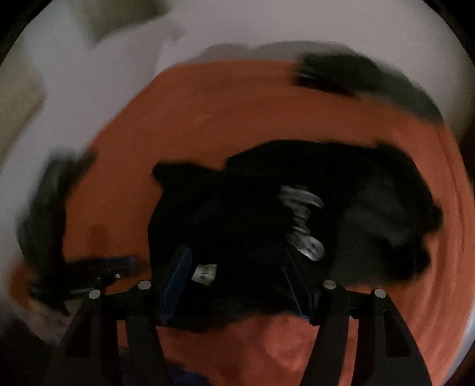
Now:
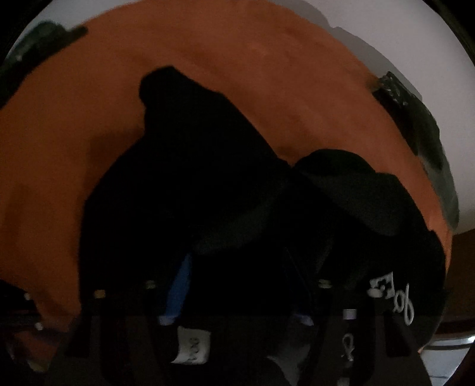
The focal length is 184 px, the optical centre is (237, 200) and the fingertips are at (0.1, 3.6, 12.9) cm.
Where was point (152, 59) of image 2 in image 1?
[150, 157]
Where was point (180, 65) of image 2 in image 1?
[165, 153]
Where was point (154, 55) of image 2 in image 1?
[149, 154]
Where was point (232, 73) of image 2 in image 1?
[194, 144]
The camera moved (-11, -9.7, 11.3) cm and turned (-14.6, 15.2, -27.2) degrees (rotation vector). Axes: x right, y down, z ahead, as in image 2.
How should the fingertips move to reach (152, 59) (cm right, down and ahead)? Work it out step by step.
Same point in image 1: (150, 157)
Lens distortion: too large to triangulate
Depth ≈ 14.2 cm
Right of the camera ≈ -9.4 cm
Down from the camera ≈ -15.7 cm
From the fingertips = (right, down, depth) − fingertips = (-9.4, -15.7, 14.2) − (0.1, 3.6, 12.9) = (-9.5, -19.3, 1.3) cm
Between the fingers? no
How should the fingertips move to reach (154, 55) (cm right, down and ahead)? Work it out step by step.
Same point in image 1: (149, 154)
Lens distortion: too large to triangulate
Depth ≈ 14.4 cm
Right of the camera ≈ -9.5 cm
Down from the camera ≈ -16.7 cm
From the fingertips = (right, down, depth) − fingertips = (-9.5, -16.7, 14.4) − (0.1, 3.6, 12.9) = (-9.6, -20.3, 1.5) cm
Between the fingers? no
